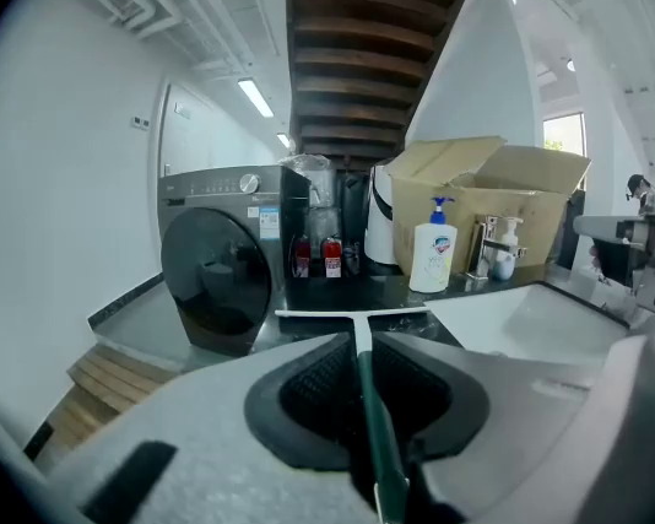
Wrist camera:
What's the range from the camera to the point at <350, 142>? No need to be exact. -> ~77in.
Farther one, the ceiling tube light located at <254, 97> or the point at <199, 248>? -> The ceiling tube light located at <254, 97>.
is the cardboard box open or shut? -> The cardboard box is open, with its top flaps up.
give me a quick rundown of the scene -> Wide-angle view of a white-walled utility area under a wooden staircase, with a dark front-loading washer on the left. A counter on the right has a white sink, a pump bottle with a blue top and a cardboard box, with small red extinguishers further back. In the foreground there's a T-shaped tool with a green handle at the gripper.
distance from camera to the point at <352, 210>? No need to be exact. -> ~81in.
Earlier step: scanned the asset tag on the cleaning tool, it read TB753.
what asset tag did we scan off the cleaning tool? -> TB753
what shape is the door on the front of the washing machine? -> round
